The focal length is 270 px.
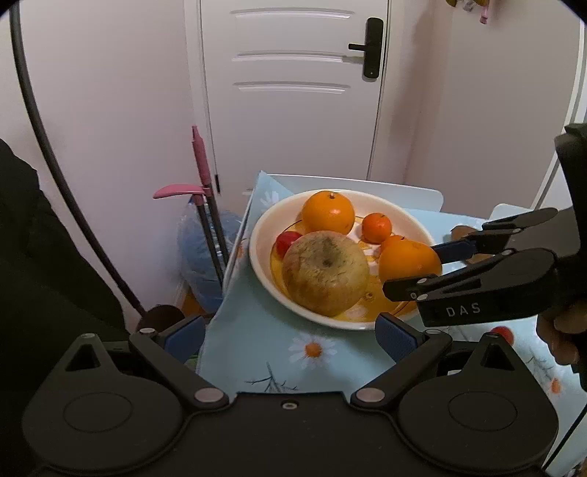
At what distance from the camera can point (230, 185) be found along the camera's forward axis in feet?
4.52

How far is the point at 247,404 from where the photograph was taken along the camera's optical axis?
2.28 inches

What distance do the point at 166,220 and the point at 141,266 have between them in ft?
0.77

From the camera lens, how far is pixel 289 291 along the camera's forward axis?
221 mm

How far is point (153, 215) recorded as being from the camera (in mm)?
887

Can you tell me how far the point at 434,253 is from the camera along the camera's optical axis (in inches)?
8.40

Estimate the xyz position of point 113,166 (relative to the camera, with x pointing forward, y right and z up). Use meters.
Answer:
(0.623, -0.495, 0.249)

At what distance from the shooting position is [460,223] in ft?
1.18

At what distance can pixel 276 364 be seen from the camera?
0.716 ft

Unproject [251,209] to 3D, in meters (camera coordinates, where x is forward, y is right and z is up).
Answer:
(0.300, -0.043, 0.051)

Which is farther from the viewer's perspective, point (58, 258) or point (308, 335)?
point (58, 258)

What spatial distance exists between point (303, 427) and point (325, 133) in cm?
124.3

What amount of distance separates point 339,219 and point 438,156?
2.747 ft

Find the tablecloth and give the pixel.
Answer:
[312,352]

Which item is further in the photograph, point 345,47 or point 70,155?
point 345,47

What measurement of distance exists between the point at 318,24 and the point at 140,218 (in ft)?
3.25

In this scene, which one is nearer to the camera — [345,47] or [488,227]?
[488,227]

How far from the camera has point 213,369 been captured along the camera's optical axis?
0.20 metres
